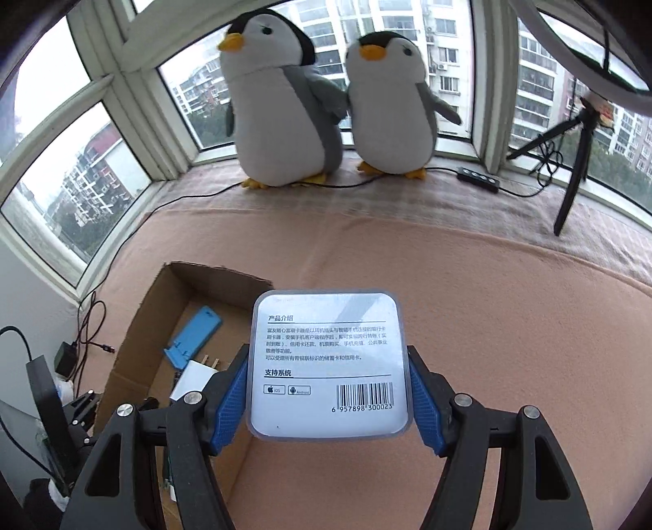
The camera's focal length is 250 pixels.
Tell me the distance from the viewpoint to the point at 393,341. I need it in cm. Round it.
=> around 10 cm
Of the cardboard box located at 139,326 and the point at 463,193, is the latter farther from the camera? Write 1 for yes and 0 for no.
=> 1
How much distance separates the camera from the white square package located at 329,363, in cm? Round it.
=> around 10 cm
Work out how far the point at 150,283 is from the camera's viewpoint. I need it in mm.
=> around 341 mm
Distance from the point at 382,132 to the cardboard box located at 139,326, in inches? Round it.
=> around 15 in
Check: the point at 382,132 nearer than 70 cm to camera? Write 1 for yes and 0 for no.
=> 1
